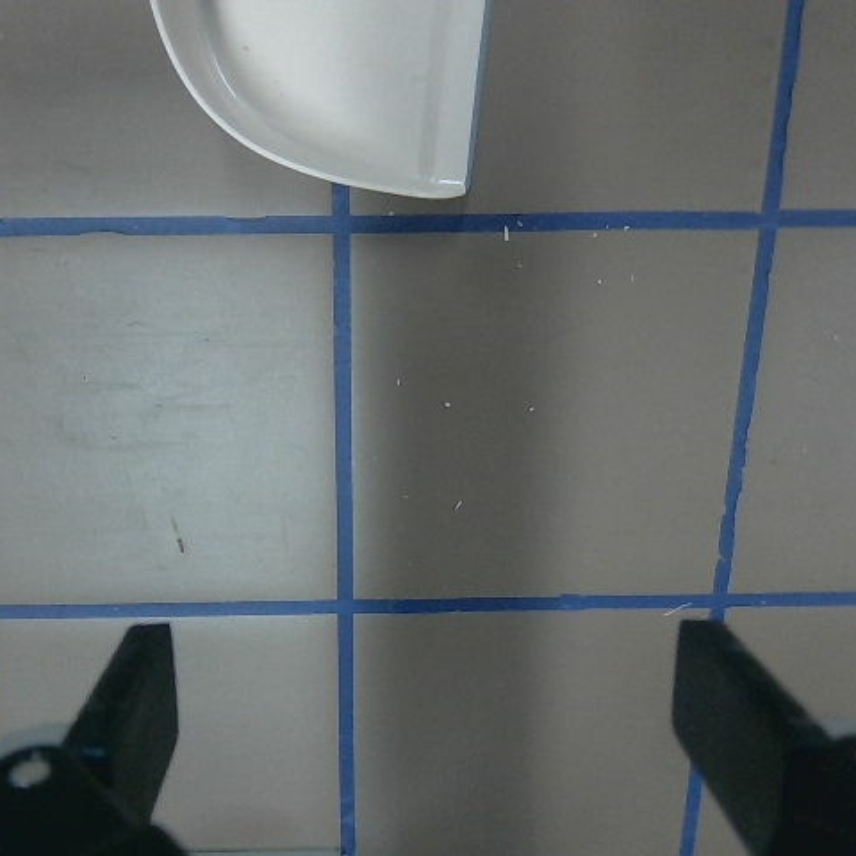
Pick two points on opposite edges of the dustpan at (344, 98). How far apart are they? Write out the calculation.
True span ≈ 14.8 cm
Edge pixels: (195, 98), (477, 98)
Span in the image = 477 - 195 = 282 px
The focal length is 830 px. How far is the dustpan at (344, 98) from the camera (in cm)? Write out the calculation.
Depth = focal length × true span / span in the image = 830 × 14.8 / 282 = 43.6 cm
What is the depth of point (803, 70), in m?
0.444
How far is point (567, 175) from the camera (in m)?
0.460
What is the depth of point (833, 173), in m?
0.461
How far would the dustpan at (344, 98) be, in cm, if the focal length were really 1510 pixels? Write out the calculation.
Depth = focal length × true span / span in the image = 1510 × 14.8 / 282 = 79.2 cm
